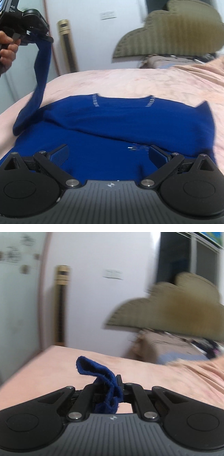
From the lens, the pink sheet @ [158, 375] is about 54.2 cm away.
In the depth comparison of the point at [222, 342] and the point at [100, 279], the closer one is the point at [100, 279].
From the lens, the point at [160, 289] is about 119.7 cm away.
